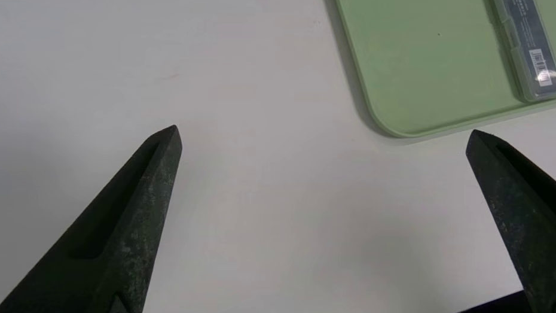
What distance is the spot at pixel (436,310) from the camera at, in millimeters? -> 296 mm
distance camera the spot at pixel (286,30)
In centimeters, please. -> 32.3 cm
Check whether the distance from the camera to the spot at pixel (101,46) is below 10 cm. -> no
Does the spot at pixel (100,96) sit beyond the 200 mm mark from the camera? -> yes
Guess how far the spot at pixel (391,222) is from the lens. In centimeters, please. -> 30.4 cm
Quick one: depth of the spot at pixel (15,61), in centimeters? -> 29.5 cm
